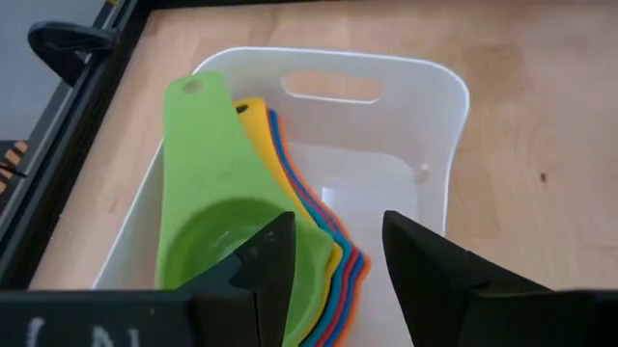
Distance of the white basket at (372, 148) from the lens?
0.215 m
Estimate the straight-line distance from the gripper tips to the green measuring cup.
0.042 m
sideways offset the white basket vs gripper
right 0.031 m
